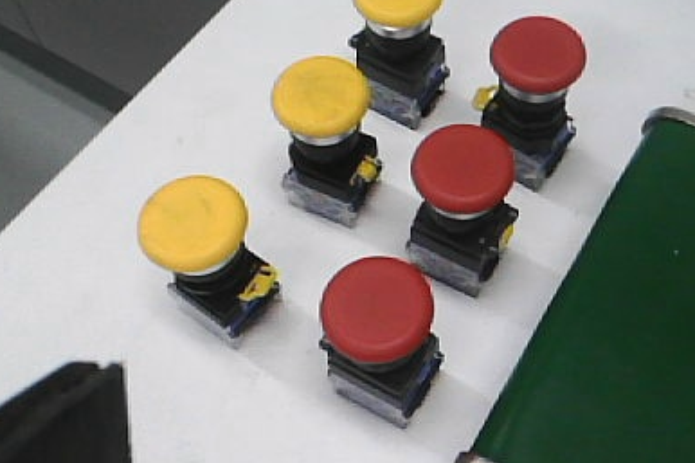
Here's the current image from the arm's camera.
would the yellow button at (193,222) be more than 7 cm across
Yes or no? No
